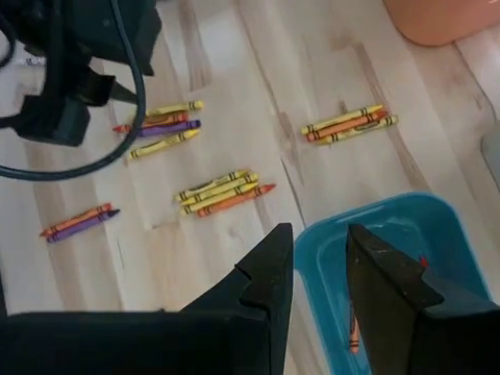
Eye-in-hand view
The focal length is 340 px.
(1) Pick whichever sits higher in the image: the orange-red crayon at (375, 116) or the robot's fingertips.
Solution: the orange-red crayon at (375, 116)
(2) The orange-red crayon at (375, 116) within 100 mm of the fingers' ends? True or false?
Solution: false
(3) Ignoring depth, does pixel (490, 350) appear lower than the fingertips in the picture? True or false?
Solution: true
